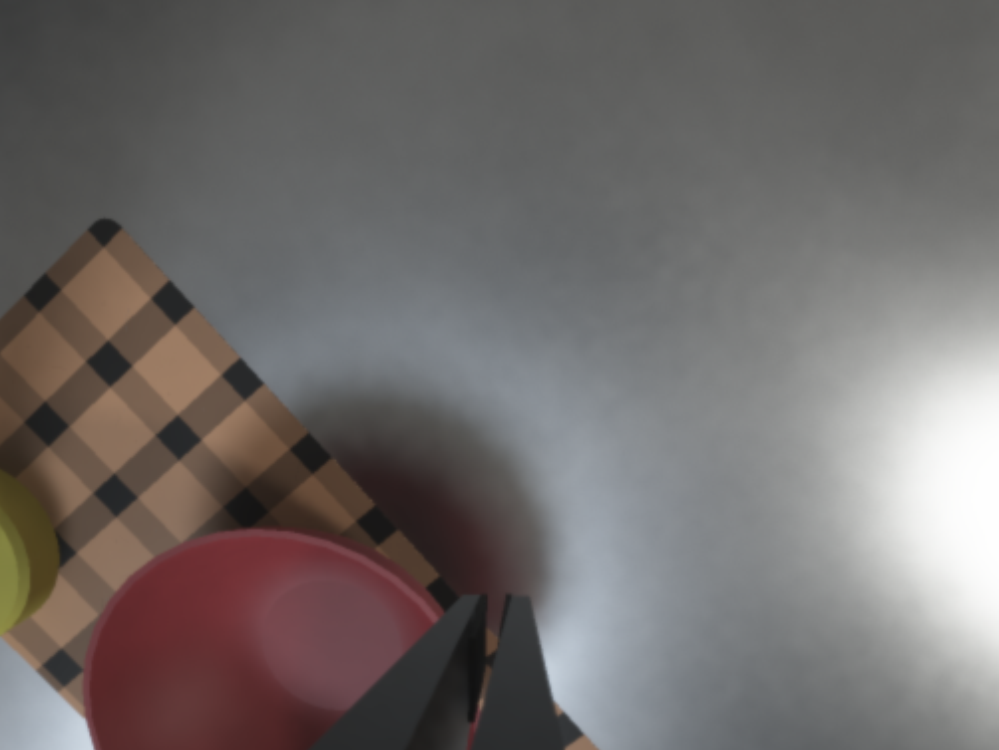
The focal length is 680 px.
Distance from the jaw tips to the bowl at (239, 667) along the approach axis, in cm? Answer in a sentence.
Along the tool axis, the bowl at (239, 667) sits beyond the tool tip by 19.6cm.
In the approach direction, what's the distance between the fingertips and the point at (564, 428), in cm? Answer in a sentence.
The fingertips would draw even with the point at (564, 428) after a forward move of 17.5cm.
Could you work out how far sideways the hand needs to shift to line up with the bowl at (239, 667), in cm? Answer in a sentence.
The left-right offset of the bowl at (239, 667) with respect to the end effector is 14.2cm left.
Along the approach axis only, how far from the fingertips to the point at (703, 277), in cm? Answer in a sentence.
For the fingertips to be even with the point at (703, 277), the arm must advance 16.1cm.
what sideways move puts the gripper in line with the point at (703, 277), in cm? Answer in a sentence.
The TCP must translate sideways to align with the point at (703, 277), by 7.5cm right.
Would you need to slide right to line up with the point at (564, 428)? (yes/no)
yes
